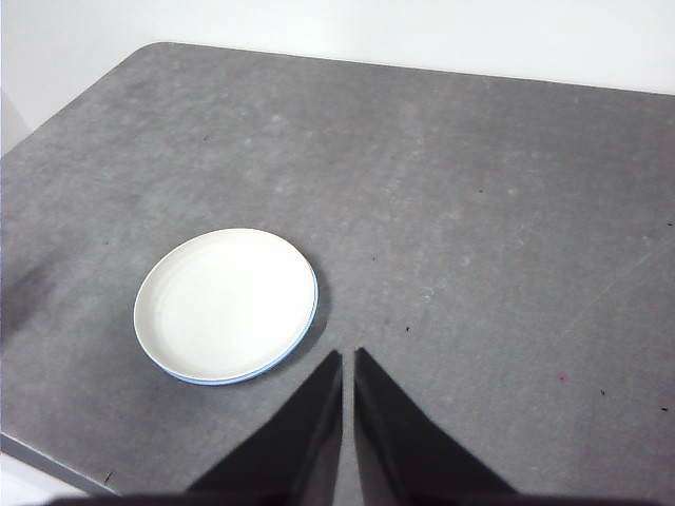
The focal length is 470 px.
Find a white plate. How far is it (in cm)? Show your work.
Pixel: (226, 305)
Endpoints: (163, 368), (288, 243)
Size in the image = sqrt((288 - 163)^2 + (368 - 243)^2) = 177 px
Physical size ≈ 19.7 cm
Depth = focal length * physical size / size in the image = 470 * 19.7 / 177 = 52.3 cm
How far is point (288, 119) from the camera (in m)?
0.802
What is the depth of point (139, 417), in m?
0.490
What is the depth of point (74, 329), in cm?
56.9
